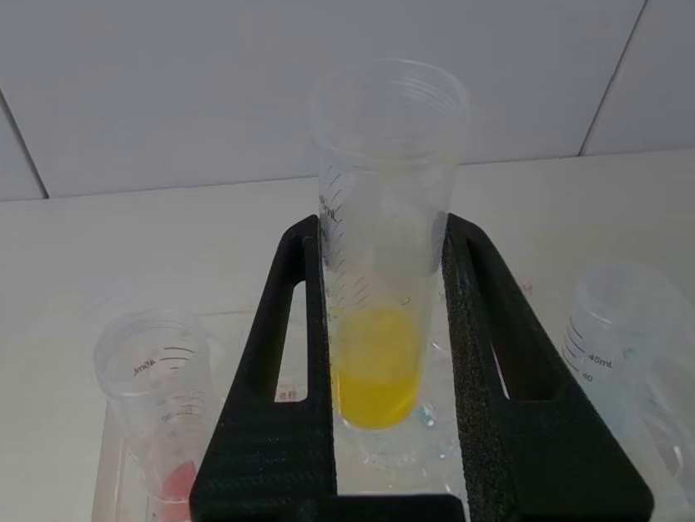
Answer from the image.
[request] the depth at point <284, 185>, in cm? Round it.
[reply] Around 39 cm.
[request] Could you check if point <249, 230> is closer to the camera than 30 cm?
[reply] No.
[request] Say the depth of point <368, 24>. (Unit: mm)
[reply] Around 319 mm.
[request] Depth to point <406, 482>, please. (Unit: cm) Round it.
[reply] Around 25 cm.
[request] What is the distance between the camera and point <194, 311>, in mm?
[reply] Around 314 mm.
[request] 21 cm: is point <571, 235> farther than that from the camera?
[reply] Yes.
